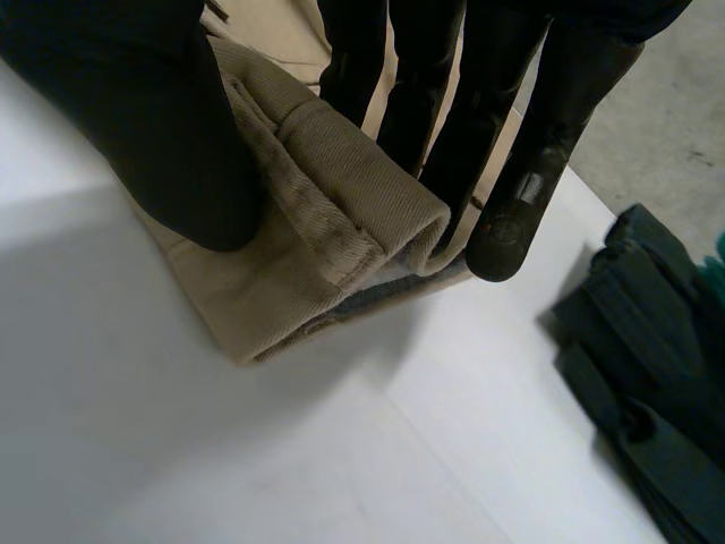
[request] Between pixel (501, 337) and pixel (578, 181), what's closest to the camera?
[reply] Pixel (501, 337).
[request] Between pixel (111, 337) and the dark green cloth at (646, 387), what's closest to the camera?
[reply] Pixel (111, 337).
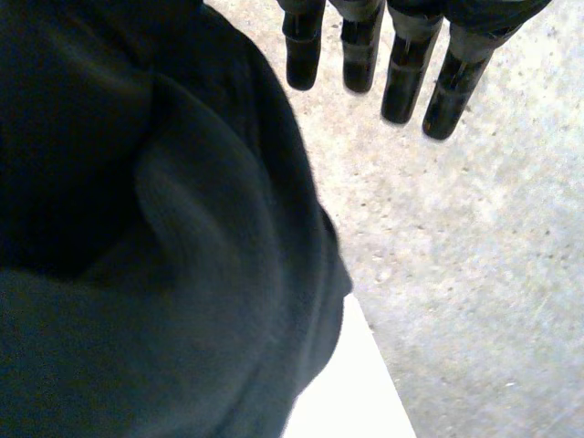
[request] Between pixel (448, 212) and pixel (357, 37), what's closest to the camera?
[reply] Pixel (357, 37).
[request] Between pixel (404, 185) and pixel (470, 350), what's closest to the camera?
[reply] Pixel (404, 185).
